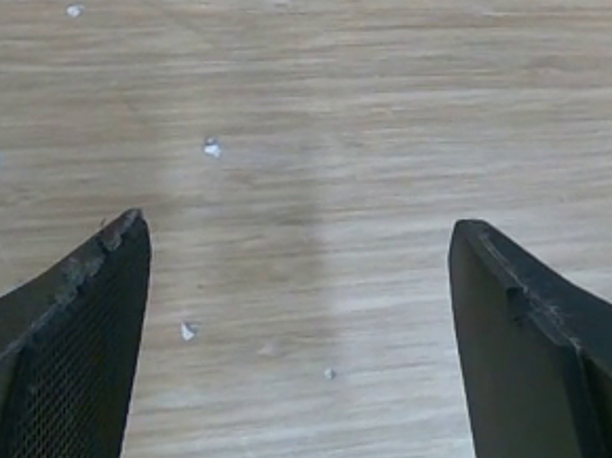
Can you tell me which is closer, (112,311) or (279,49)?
(112,311)

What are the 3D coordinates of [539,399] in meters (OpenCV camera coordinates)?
(0.027, 0.020, 0.098)

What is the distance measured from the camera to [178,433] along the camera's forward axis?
25.1 centimetres

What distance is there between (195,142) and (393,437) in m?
0.110

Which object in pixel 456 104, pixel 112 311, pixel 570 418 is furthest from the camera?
pixel 456 104

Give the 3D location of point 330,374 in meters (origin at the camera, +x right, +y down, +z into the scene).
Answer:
(0.008, 0.044, 0.260)

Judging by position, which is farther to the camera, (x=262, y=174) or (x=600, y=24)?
(x=600, y=24)

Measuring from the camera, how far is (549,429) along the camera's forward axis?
94mm

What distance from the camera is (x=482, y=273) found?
0.125 meters

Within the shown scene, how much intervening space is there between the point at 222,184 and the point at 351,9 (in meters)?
0.071

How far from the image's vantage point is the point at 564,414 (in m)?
0.088

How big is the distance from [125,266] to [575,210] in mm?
187

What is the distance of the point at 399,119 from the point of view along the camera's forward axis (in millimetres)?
266

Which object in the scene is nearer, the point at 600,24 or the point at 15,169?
the point at 15,169

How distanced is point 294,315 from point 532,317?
0.162m

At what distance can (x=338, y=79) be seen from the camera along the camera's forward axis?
10.34 inches

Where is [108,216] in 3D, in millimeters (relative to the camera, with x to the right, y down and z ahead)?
(-59, -4, 249)

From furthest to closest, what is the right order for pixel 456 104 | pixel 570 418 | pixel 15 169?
pixel 456 104
pixel 15 169
pixel 570 418

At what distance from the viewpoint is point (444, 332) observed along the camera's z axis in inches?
10.50

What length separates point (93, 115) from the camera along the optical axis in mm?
249

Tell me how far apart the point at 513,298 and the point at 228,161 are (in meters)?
0.159

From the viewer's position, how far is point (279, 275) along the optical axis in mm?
258

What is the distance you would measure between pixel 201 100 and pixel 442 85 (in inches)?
3.09
